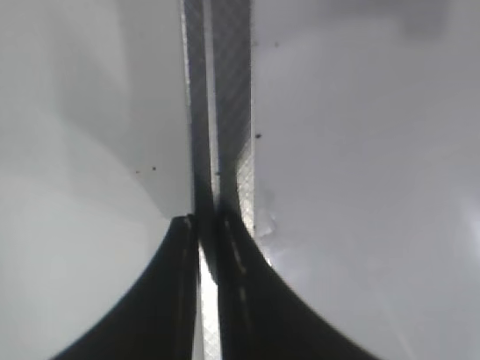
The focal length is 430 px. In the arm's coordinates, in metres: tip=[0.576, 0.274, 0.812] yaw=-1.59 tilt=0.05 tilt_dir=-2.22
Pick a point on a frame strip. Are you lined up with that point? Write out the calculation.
Frame strip: at (226, 72)
Spot straight below the gripper: (206, 234)
Gap right in the image ≈ 0.005 m
Gap up in the image ≈ 0.051 m
Image right, in the arm's axes = (cos(yaw), sin(yaw)) = (cos(-1.59), sin(-1.59)) = (-0.019, -1.000)
Image up, in the arm's axes = (-sin(yaw), cos(yaw)) = (1.000, -0.019)
Move = gap right * image right + gap up * image up = 0.005 * (-0.019, -1.000) + 0.051 * (1.000, -0.019) = (0.051, -0.006) m
New position = tip + move = (0.576, 0.274) + (0.051, -0.006) = (0.627, 0.268) m
Distance to move = sqrt(0.051^2 + (-0.006)^2) = 0.051 m
Lined up (within 0.02 m)? 0.051 >= 0.02, so no
